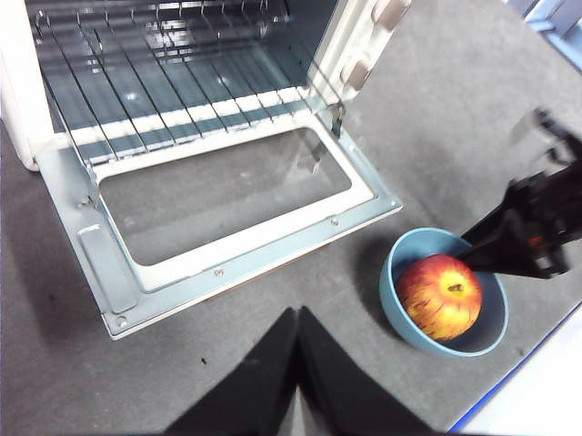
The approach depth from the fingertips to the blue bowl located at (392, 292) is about 19.9 cm.
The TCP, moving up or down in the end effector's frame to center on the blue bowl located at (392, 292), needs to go 10.9 cm down.
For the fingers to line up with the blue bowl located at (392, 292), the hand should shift 7.9 cm to the right.
